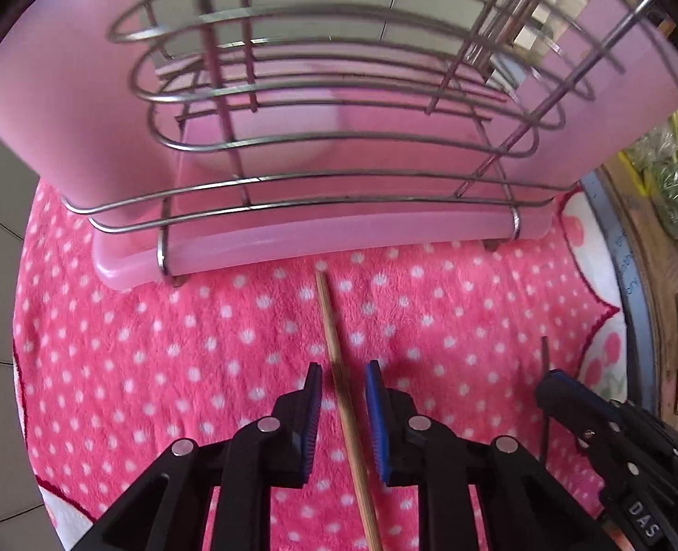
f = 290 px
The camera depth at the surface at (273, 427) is 3 inches.
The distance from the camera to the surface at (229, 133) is 3 inches.
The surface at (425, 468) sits 2 inches from the camera.
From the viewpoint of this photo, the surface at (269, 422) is 3 inches away.
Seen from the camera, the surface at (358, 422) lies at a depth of 5 inches.
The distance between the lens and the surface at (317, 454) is 5 inches.
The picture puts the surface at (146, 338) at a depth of 5 inches.
